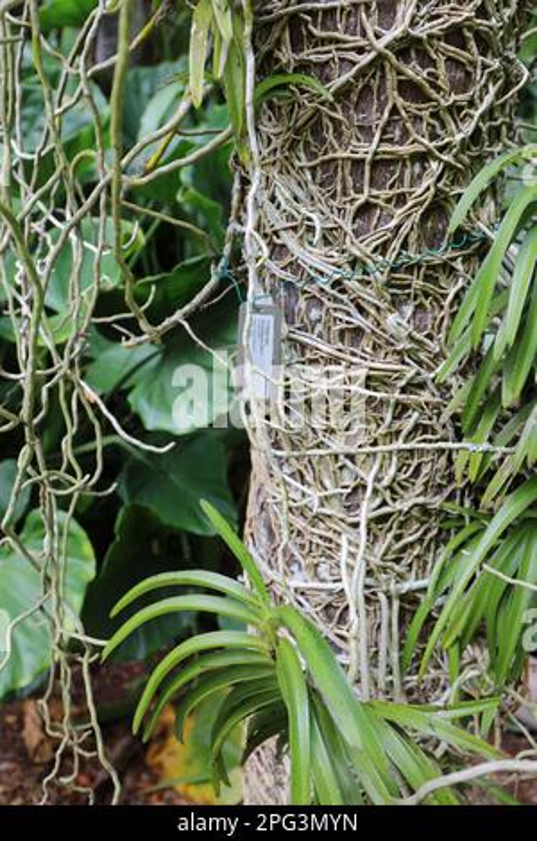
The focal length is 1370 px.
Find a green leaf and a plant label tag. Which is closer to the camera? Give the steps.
Green leaf: pixel (296, 720), depth: about 111.2 cm
Plant label tag: pixel (260, 351), depth: about 132.1 cm
Compare the depths: 111.2 < 132.1
Closer to the camera: green leaf
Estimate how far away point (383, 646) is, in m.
1.341
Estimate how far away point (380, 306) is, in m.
1.290
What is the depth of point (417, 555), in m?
1.351
